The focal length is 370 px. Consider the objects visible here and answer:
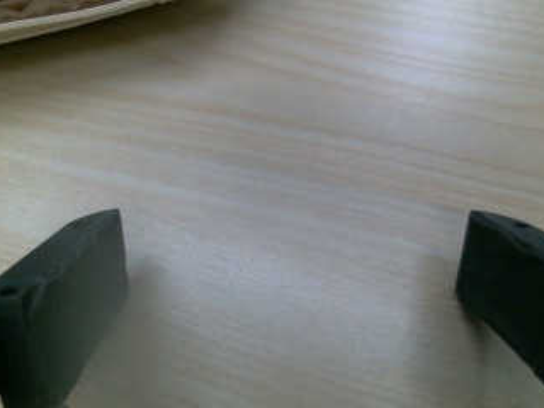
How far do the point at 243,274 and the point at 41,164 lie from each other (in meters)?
0.080

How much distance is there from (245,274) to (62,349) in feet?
0.177

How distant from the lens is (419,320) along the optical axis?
0.103 m

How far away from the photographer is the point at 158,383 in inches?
3.74

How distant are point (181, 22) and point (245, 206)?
0.301 ft

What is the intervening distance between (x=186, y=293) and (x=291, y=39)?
0.109m

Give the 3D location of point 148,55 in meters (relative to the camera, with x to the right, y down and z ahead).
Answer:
(-0.050, -0.060, 0.146)

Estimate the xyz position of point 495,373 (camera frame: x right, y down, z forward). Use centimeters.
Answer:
(5.8, 4.4, 9.8)

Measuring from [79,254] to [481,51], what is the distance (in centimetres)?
16.3

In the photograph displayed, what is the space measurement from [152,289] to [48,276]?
48 millimetres

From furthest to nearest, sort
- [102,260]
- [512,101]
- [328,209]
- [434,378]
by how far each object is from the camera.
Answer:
[512,101]
[328,209]
[434,378]
[102,260]

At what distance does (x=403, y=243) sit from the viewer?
113 mm

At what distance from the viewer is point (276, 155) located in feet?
0.414

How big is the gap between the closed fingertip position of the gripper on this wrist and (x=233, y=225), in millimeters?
17

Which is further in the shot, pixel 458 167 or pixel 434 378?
pixel 458 167

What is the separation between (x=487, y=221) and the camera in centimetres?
8.2

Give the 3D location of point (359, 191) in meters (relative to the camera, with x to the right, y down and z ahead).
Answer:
(0.028, -0.004, 0.121)

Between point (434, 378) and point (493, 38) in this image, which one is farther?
point (493, 38)

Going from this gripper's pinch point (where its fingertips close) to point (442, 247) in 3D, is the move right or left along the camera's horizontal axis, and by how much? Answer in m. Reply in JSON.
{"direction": "right", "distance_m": 0.047}

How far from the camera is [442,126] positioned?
134 millimetres

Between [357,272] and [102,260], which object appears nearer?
[102,260]

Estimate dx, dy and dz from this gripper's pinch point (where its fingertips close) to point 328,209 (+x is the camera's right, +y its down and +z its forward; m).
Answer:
(0.013, -0.005, 0.005)

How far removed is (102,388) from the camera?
9.4 centimetres

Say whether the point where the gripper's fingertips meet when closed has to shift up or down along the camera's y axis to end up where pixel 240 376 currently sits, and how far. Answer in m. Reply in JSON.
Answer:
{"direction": "down", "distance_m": 0.038}

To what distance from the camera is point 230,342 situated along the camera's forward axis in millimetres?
100

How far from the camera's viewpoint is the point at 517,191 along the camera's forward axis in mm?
123

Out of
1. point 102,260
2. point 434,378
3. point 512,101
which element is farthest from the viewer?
point 512,101
